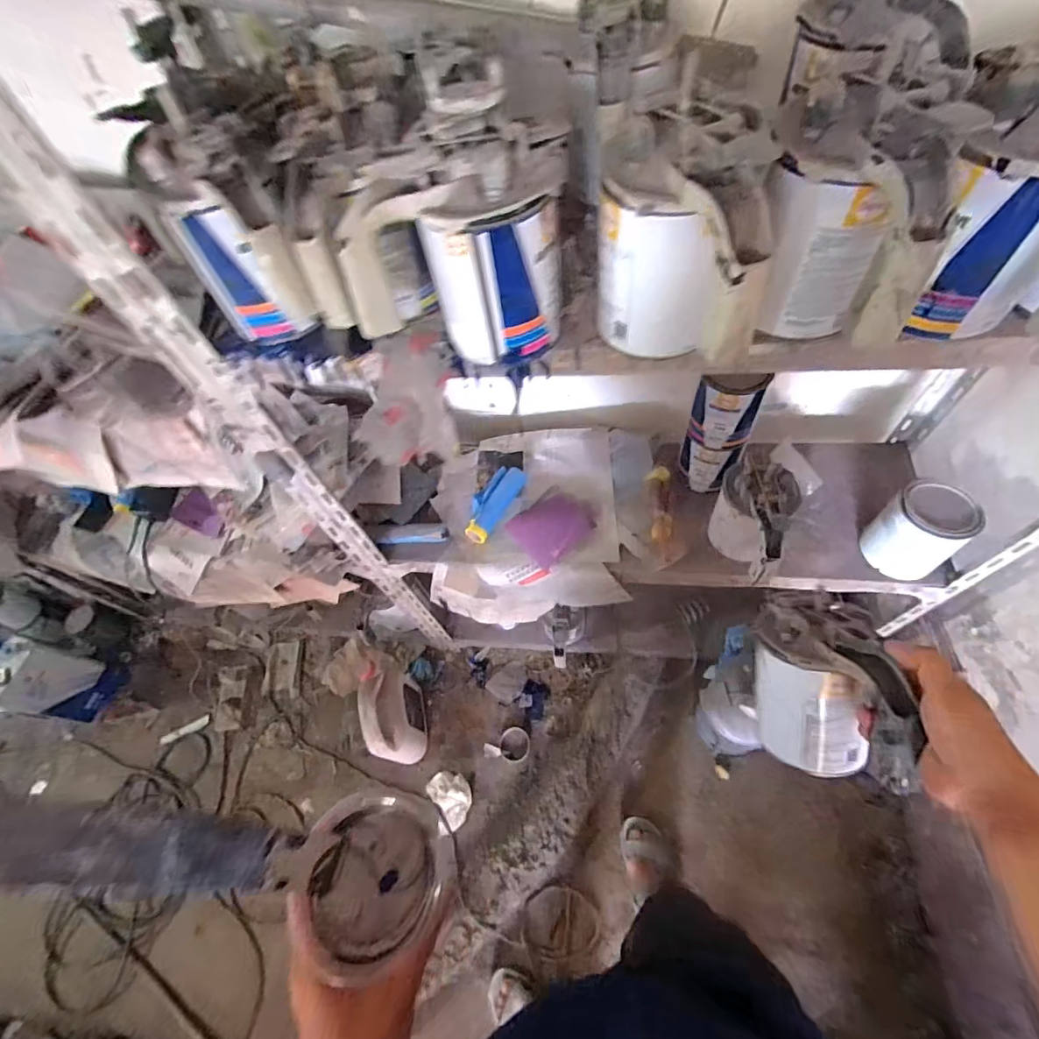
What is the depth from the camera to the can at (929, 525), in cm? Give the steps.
Opposite edges: (878, 573), (961, 491)
Real span across the line of sight ≈ 18.0 cm
Span in the image = √((961 - 878)² + (573 - 491)²) = 117 px
Focal length ≈ 490 px
Depth = focal length · real span / span in the image = 490 · 18.0 / 117 = 75.4 cm
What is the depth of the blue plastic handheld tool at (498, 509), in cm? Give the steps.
Opposite edges: (522, 470), (466, 536)
Real span across the line of sight ≈ 16.5 cm
Span in the image = √((522 - 466)² + (536 - 470)²) = 87 px
Depth = focal length · real span / span in the image = 490 · 16.5 / 87 = 92.9 cm
